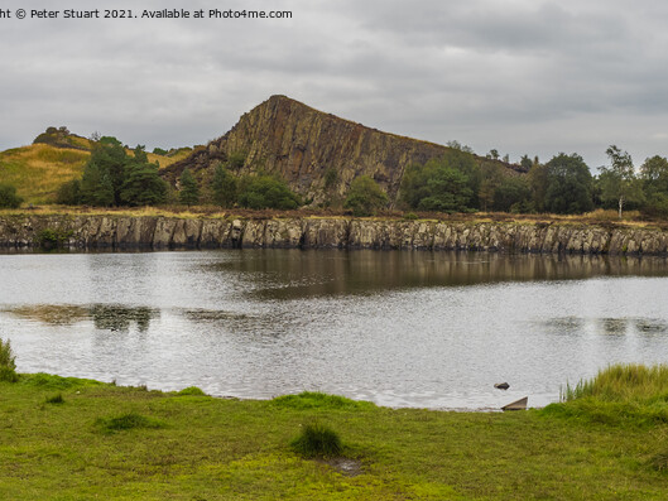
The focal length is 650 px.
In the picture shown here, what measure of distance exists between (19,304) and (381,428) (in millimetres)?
38365

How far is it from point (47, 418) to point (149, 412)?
263 cm

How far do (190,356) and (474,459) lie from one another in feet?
64.7

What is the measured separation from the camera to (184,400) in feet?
65.3

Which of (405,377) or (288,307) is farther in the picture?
(288,307)

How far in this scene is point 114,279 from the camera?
64.4 metres

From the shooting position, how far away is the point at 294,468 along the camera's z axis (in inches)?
525

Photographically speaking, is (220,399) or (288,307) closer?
(220,399)

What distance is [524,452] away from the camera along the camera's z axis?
48.6ft

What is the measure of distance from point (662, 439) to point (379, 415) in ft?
24.0

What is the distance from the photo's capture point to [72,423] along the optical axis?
16515 mm

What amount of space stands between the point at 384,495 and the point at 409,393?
13186 mm

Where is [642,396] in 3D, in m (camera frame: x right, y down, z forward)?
(8.99, 4.28, 19.08)

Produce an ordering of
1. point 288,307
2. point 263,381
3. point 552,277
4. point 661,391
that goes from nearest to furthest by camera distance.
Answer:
point 661,391 → point 263,381 → point 288,307 → point 552,277

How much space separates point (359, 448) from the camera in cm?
1487

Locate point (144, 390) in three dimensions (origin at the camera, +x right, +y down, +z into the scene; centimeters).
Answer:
(-645, 477, 2209)

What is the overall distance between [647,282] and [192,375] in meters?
54.1

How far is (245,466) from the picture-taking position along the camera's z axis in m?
13.3

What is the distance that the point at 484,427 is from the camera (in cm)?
1726

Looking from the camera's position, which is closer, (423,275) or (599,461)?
(599,461)

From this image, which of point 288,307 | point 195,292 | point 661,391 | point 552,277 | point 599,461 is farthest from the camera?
point 552,277

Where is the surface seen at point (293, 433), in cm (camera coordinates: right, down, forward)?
(-101, 456, 1621)

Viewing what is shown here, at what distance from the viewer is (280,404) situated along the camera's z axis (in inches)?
777
